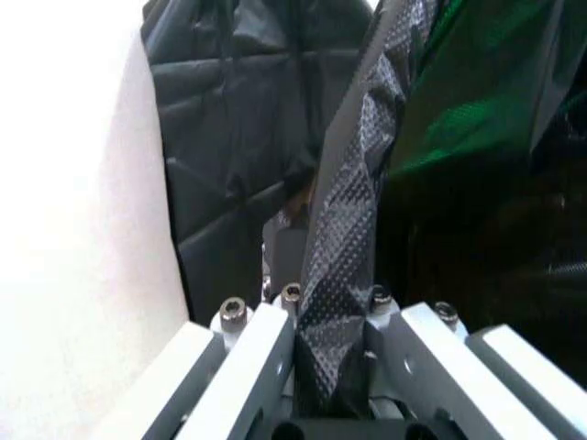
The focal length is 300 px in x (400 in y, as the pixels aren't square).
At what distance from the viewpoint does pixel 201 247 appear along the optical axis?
30.8 cm

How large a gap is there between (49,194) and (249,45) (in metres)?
0.223

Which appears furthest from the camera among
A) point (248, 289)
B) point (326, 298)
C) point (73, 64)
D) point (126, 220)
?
point (248, 289)

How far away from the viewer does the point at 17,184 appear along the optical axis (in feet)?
0.828

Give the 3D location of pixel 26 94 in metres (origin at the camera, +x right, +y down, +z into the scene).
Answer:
(-0.222, -0.080, 0.245)

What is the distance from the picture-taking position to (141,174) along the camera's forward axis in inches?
12.07

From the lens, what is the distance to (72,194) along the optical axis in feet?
0.903

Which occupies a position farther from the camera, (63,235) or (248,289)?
(248,289)

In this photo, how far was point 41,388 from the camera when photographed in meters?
0.291

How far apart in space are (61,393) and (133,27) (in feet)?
0.938

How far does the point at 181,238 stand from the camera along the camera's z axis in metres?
0.289

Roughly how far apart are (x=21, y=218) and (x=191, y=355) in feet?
0.922

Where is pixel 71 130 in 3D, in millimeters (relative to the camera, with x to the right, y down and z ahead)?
(-199, -63, 266)

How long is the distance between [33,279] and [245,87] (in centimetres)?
24.7

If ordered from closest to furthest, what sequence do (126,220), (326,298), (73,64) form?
(326,298) < (73,64) < (126,220)

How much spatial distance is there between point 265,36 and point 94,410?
0.371m

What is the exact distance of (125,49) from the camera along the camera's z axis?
277mm

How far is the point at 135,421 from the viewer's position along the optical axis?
61 mm

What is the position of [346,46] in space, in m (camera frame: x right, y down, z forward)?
(0.067, -0.163, 0.365)

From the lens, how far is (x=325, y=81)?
37.7 cm

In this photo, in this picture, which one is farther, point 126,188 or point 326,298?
point 126,188

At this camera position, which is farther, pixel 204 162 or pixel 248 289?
pixel 248 289

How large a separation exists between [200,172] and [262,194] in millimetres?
93
